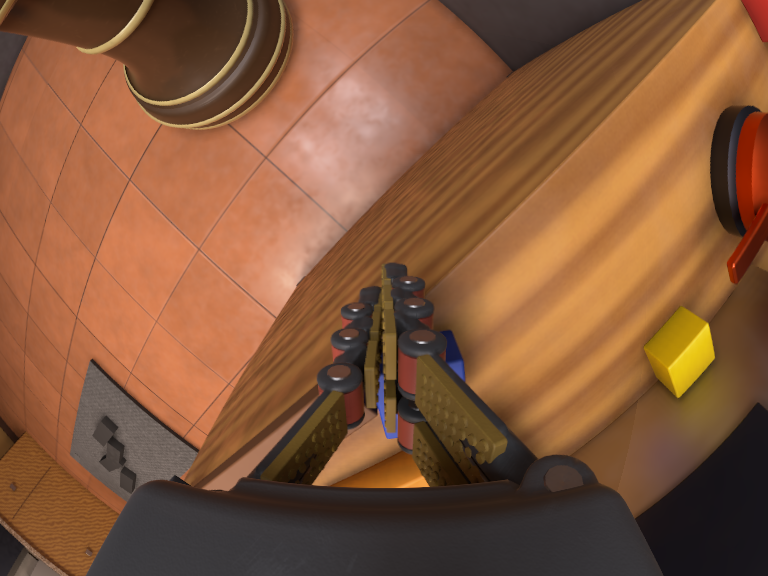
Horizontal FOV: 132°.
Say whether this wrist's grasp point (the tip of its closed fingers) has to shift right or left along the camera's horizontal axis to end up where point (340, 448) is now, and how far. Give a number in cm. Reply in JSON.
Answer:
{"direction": "left", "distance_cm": 3.2}

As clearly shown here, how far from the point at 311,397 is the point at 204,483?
16.3 centimetres

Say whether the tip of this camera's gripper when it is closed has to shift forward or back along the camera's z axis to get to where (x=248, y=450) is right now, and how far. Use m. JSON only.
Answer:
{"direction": "forward", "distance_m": 0.040}

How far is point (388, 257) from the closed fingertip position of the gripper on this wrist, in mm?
156

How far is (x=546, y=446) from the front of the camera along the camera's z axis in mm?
233

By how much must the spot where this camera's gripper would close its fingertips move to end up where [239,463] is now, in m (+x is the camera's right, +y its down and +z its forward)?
(-0.108, 0.119, 0.043)

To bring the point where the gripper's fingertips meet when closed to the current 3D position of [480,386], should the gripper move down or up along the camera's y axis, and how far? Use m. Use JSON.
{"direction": "down", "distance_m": 0.051}

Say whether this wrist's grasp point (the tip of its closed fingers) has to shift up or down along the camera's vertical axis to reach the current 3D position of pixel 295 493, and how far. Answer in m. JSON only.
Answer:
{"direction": "down", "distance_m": 0.023}

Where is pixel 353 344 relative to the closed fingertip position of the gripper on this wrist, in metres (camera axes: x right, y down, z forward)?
(-0.011, 0.007, -0.046)

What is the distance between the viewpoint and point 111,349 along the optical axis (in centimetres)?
119.2

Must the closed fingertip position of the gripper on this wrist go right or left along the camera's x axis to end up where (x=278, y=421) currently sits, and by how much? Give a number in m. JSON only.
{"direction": "left", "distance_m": 0.071}

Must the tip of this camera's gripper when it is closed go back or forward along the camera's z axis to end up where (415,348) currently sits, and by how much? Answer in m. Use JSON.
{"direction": "back", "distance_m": 0.074}

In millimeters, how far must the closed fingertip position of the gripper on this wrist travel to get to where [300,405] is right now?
84

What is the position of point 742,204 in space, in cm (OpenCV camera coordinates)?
(25.2, -5.9, 13.2)

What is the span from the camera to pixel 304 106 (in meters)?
0.881

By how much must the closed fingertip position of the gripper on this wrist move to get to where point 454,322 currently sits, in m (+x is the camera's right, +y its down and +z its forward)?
(0.041, 0.006, 0.021)

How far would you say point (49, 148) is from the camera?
844mm

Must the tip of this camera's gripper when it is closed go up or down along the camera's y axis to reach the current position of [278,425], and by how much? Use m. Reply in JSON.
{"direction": "down", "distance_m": 0.077}
